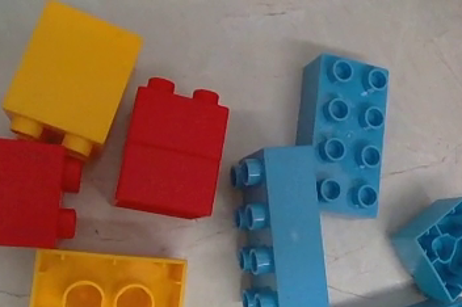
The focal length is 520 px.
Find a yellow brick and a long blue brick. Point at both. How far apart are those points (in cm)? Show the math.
Yellow brick: at (72, 74), depth ≈ 16.1 cm
Long blue brick: at (282, 260), depth ≈ 17.9 cm
Difference across the image ≈ 9.0 cm
Depth difference = 17.9 - 16.1 = 1.8 cm
Straight-line distance = √(difference across the image² + depth difference²) = √(9.0² + 1.8²) = 9.2 cm
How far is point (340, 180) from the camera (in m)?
0.203
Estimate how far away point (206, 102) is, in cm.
17.6
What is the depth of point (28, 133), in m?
0.159
